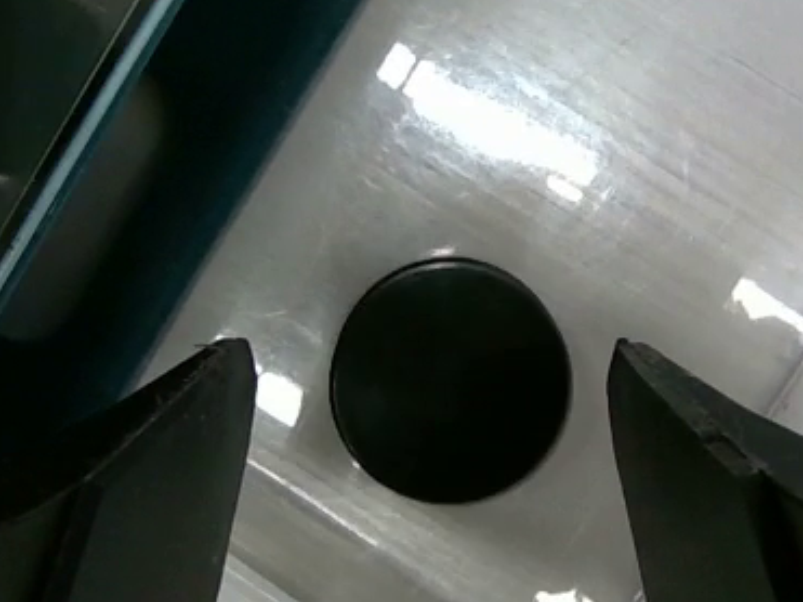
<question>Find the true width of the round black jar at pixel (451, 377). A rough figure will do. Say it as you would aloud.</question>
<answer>Two inches.</answer>
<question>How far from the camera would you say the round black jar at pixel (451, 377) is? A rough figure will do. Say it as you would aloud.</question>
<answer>Seven inches.</answer>
